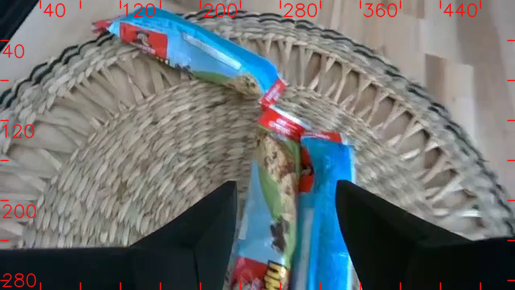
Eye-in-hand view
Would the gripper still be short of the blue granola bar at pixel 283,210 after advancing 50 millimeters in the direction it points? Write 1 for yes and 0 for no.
0
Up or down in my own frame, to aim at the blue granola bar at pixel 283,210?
down
